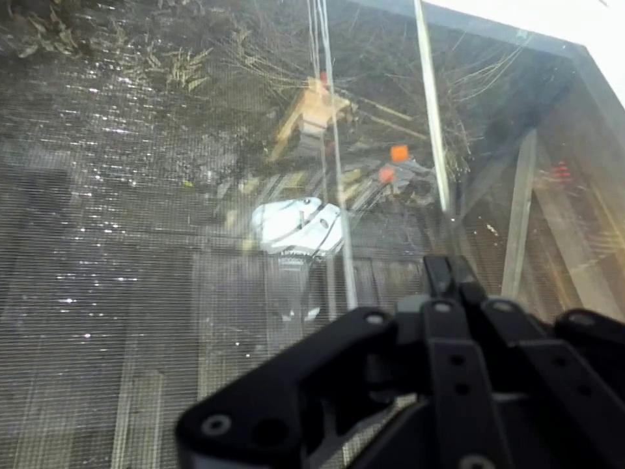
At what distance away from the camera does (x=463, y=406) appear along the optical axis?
0.266 ft

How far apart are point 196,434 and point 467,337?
62 mm

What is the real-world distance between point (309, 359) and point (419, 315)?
37 mm

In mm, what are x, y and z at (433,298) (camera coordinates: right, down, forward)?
(34, 18, 131)

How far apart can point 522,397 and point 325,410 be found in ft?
0.137

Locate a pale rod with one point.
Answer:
(431,105)

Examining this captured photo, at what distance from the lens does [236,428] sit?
86 mm

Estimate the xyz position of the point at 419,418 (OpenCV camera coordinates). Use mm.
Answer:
(20, 34, 87)

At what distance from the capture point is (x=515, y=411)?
88 mm

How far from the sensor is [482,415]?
0.078 meters

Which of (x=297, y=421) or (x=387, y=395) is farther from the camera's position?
(x=387, y=395)

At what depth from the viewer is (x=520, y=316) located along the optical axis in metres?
0.120

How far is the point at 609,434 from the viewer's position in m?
0.071

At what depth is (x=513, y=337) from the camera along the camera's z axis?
10.8 cm

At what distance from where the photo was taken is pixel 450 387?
0.087m

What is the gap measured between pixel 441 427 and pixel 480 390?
0.015 meters
